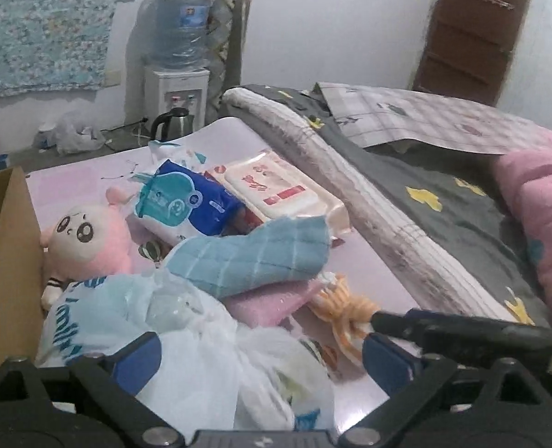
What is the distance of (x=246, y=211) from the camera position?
0.383 m

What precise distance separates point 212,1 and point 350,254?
1492mm

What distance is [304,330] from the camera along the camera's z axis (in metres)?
0.313

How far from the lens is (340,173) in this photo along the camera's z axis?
474 mm

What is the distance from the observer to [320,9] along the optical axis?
5.923 ft

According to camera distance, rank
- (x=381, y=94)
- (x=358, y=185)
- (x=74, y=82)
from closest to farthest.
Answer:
(x=358, y=185), (x=381, y=94), (x=74, y=82)

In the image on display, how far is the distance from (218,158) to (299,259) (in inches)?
13.11

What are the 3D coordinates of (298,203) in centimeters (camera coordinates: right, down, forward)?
(2.6, -2.3, 39.3)

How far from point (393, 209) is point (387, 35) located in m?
2.311

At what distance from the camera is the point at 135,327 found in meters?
0.195

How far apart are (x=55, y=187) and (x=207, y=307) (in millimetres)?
390

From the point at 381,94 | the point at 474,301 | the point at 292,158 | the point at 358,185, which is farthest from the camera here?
the point at 381,94

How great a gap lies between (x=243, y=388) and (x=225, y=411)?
18 millimetres

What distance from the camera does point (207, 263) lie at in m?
0.283

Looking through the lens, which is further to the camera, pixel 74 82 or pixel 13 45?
pixel 74 82

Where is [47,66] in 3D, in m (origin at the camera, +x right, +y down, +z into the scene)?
(-1.058, -0.779, 1.234)

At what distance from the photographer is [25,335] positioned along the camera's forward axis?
20.6 centimetres

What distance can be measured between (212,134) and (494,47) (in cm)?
235.7

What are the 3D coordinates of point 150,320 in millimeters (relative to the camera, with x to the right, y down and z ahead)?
(-79, 61, 201)

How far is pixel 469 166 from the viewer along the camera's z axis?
643 mm

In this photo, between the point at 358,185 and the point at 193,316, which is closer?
the point at 193,316

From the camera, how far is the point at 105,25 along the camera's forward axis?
4.232ft

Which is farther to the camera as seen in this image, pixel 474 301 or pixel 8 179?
pixel 474 301
